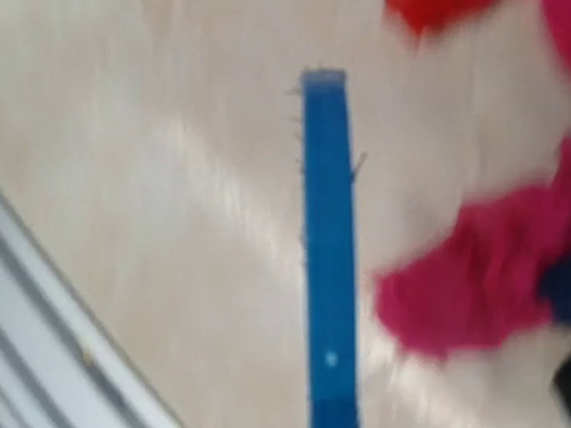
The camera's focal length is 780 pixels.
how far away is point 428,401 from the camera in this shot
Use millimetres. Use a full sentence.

The distance from the camera to point 428,401 is 251mm.

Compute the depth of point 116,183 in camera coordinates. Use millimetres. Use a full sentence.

Measured from the camera, point 116,183 is 309mm away.

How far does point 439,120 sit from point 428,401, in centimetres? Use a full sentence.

Between point 428,401 and point 439,120, the distance is 9.2cm.

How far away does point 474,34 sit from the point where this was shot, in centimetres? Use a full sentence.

Point 474,34 lies at roughly 24.9cm from the camera.

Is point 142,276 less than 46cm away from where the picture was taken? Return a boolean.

True

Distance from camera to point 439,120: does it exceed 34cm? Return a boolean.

False

